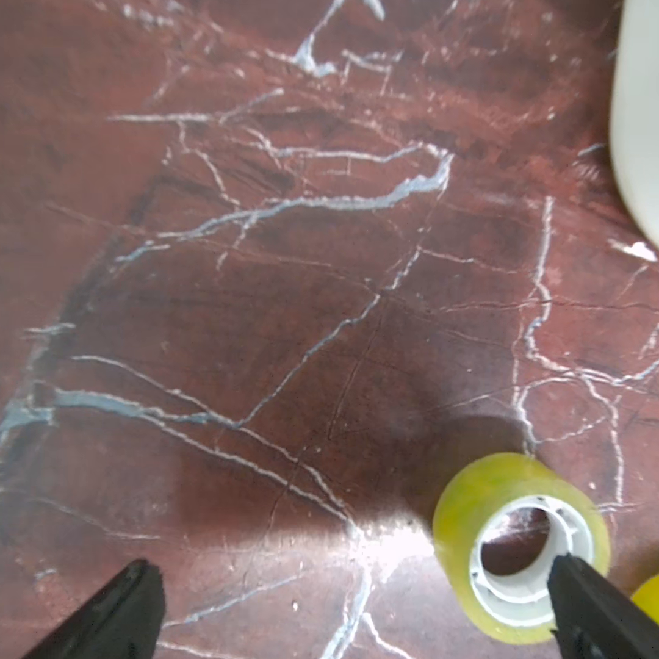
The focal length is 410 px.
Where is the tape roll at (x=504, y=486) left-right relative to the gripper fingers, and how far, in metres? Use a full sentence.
The side offset from the fingertips to the tape roll at (x=504, y=486) works out to 0.041 metres to the right.

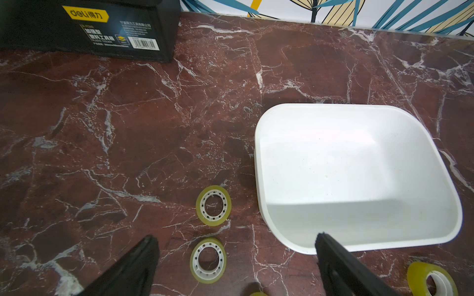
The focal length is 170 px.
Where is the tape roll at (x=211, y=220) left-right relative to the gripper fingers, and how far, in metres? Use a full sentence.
The side offset from the fingertips to the tape roll at (x=211, y=220) works out to 0.032 metres to the left.

